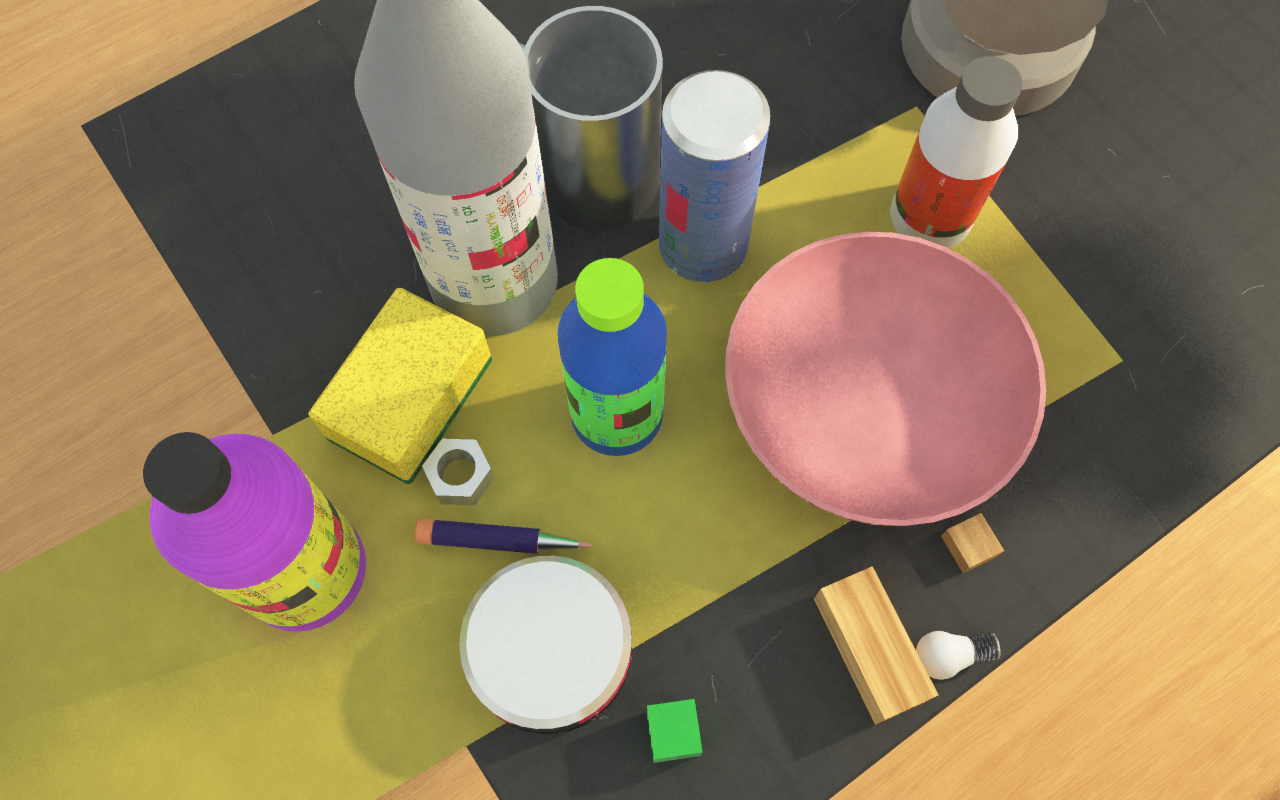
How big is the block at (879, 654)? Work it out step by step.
Physical size: about 6.9 cm
Endpoints: (842, 580), (906, 709)
Size in the image = sqrt((906 - 842)^2 + (709 - 580)^2) = 144 px
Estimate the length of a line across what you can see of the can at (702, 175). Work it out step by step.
Physical size: about 5.0 cm
Endpoints: (661, 174), (759, 178)
Size in the image = sqrt((759 - 661)^2 + (178 - 174)^2) = 98 px
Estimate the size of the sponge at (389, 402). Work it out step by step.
Physical size: about 9.2 cm
Endpoints: (355, 455), (449, 312)
Size in the image = sqrt((449 - 355)^2 + (455 - 312)^2) = 171 px
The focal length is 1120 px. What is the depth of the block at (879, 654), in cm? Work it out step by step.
Distance from the camera = focal length * physical size / size in the image = 1120 * 6.9 / 144 = 53.7 cm
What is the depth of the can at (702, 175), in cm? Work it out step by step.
Distance from the camera = focal length * physical size / size in the image = 1120 * 5.0 / 98 = 57.1 cm
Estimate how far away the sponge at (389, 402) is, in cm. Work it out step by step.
Distance from the camera = focal length * physical size / size in the image = 1120 * 9.2 / 171 = 60.3 cm
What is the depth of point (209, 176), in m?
0.691
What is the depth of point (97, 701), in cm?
57.3
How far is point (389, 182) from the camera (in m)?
0.530
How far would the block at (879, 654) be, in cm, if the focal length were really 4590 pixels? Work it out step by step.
Distance from the camera = focal length * physical size / size in the image = 4590 * 6.9 / 144 = 219.9 cm
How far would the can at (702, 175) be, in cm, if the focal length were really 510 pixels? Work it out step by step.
Distance from the camera = focal length * physical size / size in the image = 510 * 5.0 / 98 = 26.0 cm
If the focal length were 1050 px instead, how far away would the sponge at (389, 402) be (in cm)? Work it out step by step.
Distance from the camera = focal length * physical size / size in the image = 1050 * 9.2 / 171 = 56.5 cm
